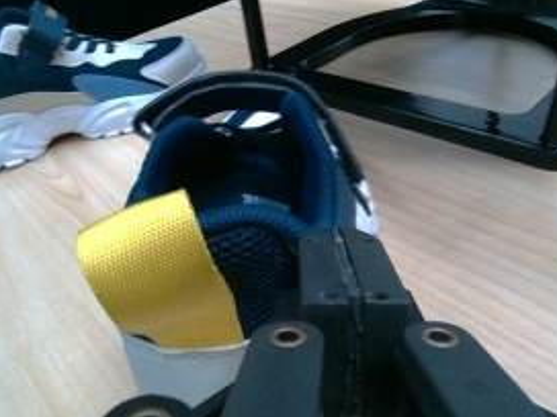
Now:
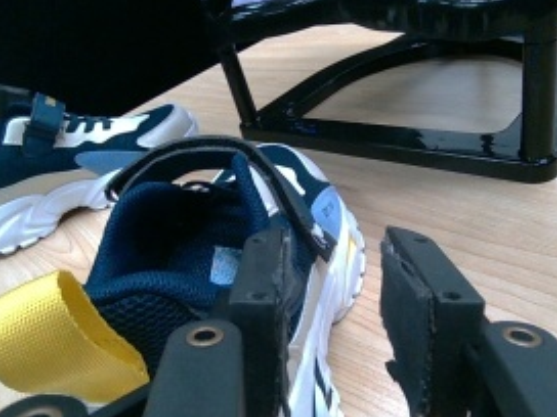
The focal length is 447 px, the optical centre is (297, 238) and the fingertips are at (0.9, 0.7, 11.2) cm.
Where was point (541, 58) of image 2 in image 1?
out of view
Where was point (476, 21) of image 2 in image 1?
out of view
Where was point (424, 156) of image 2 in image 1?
[442, 128]
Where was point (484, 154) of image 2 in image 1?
[504, 134]
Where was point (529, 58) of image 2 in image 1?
out of view
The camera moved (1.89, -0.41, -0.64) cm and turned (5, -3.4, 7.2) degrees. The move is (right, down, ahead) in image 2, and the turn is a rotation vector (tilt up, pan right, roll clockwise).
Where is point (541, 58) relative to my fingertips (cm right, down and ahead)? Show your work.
Match in image 1: out of view, so can't triangulate
Depth by eye ≈ 21.5 cm
Right of the camera ≈ 11.9 cm
Down from the camera ≈ -8.8 cm
Offset = (right, down, depth) - fingertips = (11.9, -8.8, 21.5) - (0.9, 0.7, 11.2) = (11.0, -9.5, 10.3) cm
Between the fingers? no
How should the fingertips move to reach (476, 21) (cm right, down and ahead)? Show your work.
Match in image 1: out of view, so can't triangulate
Depth by eye ≈ 20.7 cm
Right of the camera ≈ 8.3 cm
Down from the camera ≈ -10.2 cm
Offset = (right, down, depth) - fingertips = (8.3, -10.2, 20.7) - (0.9, 0.7, 11.2) = (7.4, -10.9, 9.5) cm
Between the fingers? no
